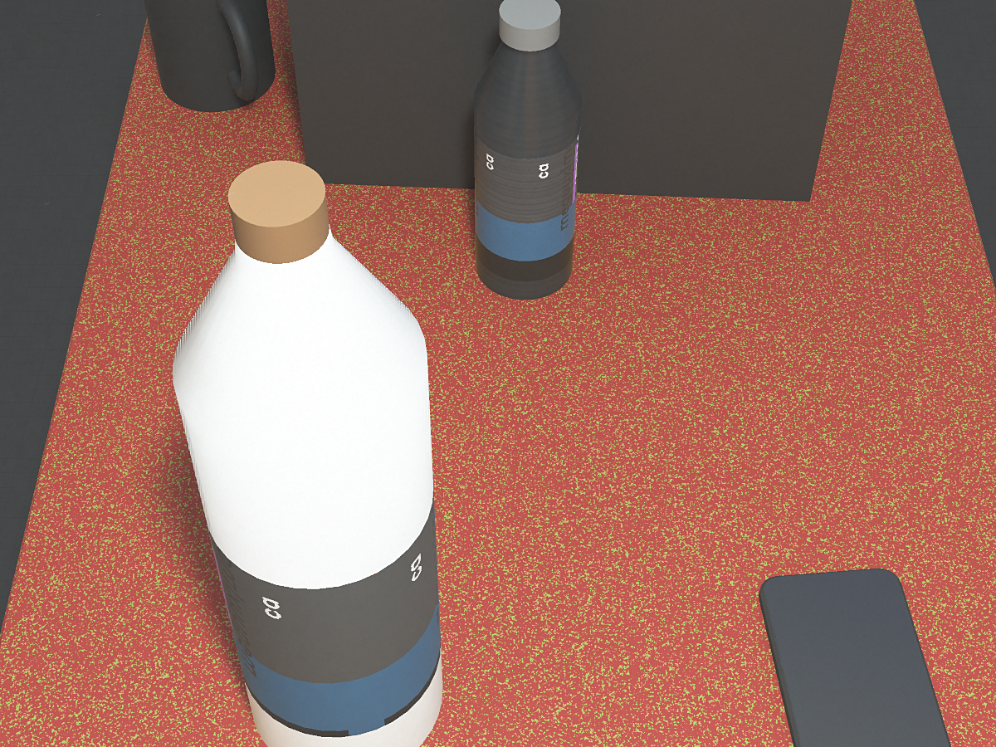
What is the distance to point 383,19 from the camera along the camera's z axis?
2.786ft

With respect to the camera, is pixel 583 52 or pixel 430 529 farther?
pixel 583 52

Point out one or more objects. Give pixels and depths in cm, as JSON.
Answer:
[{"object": "bottle", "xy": [315, 475], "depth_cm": 52.4}]

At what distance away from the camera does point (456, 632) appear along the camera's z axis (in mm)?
742

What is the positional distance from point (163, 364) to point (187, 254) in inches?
3.31

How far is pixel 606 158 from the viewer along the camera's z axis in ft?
3.009

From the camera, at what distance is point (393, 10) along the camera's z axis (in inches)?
33.24

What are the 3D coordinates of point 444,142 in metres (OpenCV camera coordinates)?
(-0.031, -0.135, 0.914)

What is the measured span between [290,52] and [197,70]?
8.4cm

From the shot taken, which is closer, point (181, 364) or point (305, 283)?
point (305, 283)

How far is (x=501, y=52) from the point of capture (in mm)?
779

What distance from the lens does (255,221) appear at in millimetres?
477

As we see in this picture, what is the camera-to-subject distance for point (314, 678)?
2.051 feet

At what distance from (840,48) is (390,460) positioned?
1.421 ft

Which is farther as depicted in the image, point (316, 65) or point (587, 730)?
point (316, 65)

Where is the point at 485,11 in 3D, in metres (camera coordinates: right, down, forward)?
(-0.007, -0.194, 0.842)

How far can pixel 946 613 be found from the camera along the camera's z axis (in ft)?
2.459

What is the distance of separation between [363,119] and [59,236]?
97.9 centimetres
